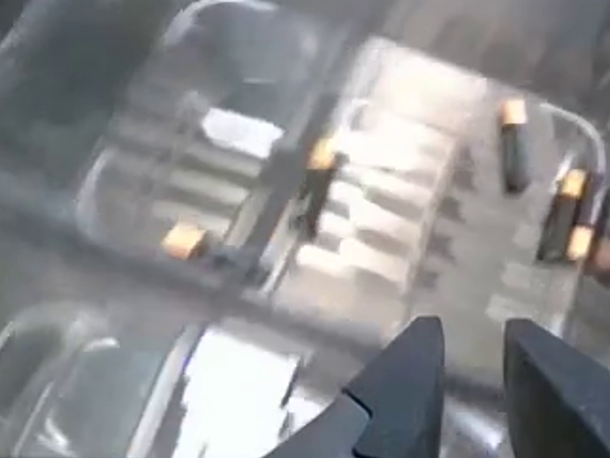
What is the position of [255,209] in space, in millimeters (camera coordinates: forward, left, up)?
(285, 21, 8)

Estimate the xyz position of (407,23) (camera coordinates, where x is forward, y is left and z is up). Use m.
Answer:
(0.313, -0.053, 0.105)

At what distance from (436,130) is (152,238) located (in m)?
0.138

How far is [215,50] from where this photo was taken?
0.317 m

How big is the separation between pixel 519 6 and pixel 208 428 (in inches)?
10.02

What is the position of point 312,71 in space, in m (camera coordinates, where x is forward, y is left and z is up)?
(0.309, -0.005, 0.077)

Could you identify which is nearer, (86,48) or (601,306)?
(601,306)

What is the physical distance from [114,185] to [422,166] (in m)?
0.140

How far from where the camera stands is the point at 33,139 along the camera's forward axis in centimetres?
30.9

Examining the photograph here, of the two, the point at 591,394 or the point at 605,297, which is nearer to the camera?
the point at 591,394

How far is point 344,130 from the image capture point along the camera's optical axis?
0.296 meters

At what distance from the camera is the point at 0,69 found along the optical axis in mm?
323

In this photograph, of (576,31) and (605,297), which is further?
(576,31)

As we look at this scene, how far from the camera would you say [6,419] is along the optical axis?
0.263 m

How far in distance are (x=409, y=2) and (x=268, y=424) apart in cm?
21.8

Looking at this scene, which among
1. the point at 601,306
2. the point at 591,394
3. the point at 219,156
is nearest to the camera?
the point at 591,394

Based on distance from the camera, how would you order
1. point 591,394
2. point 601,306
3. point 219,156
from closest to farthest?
point 591,394
point 601,306
point 219,156

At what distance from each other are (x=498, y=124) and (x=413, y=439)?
0.833 feet

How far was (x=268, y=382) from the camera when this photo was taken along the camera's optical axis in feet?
0.845

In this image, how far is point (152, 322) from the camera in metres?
0.269

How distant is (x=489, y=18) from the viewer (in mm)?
311

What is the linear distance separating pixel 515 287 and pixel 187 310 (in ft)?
0.467

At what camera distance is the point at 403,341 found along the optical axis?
0.303 ft
